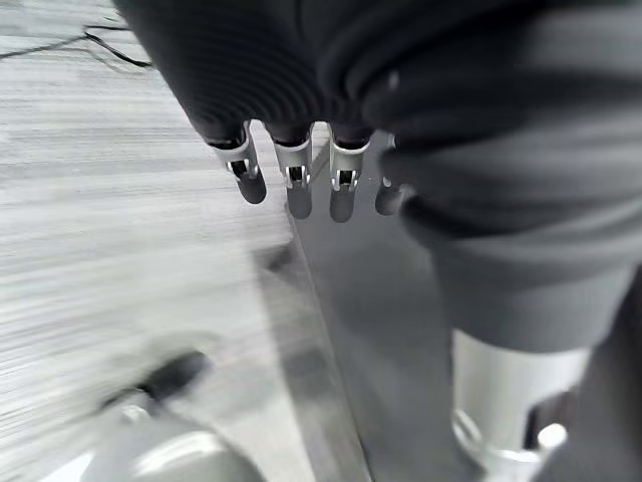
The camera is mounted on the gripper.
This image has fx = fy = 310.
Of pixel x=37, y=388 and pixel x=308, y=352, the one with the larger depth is pixel x=308, y=352.
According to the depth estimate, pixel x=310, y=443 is 65.4 centimeters from the camera.
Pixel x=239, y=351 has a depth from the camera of 62.8 centimeters.
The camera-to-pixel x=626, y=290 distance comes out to 18.7 centimeters.
